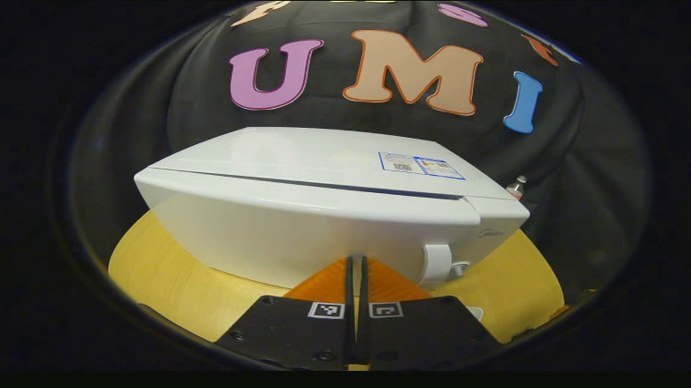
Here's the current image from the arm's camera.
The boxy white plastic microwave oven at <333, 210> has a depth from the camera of 4.4 inches.
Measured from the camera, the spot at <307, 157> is 7.1 inches away.
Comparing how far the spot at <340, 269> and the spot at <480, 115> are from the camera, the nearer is the spot at <340, 269>.
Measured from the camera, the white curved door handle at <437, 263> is 4.9 inches away.
